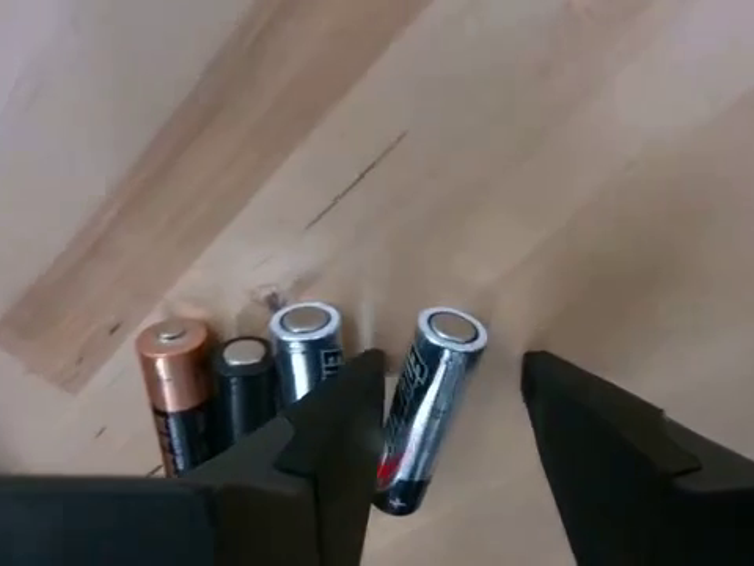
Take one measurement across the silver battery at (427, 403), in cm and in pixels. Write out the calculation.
True span ≈ 4.4 cm
Endpoints: (392, 513), (458, 311)
Span in pixels = √((458 - 392)² + (513 - 311)²) = 213 px
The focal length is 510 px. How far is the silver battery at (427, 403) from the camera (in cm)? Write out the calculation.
Depth = focal length × true span / span in pixels = 510 × 4.4 / 213 = 10.5 cm
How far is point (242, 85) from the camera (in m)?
0.09
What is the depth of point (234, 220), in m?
0.10
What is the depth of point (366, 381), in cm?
8.7
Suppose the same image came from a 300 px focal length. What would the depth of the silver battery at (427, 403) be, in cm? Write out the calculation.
Depth = focal length × true span / span in pixels = 300 × 4.4 / 213 = 6.2 cm
